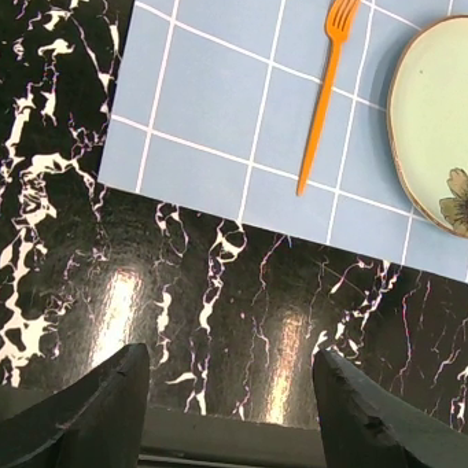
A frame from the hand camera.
Sliding the pale green flower-printed plate near (467, 114) over to the slim orange utensil near (345, 4) would move it in the image in this vertical direction: up.
In the image, the sideways direction toward the slim orange utensil near (345, 4) for the gripper is right.
As seen in the photo, from the pale green flower-printed plate near (467, 114) the gripper is off to the left.
